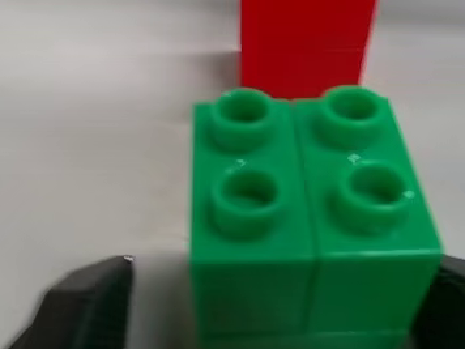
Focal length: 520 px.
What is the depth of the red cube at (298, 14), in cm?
11.6
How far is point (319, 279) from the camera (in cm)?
6.9
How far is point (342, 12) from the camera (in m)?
0.117
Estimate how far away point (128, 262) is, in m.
0.101
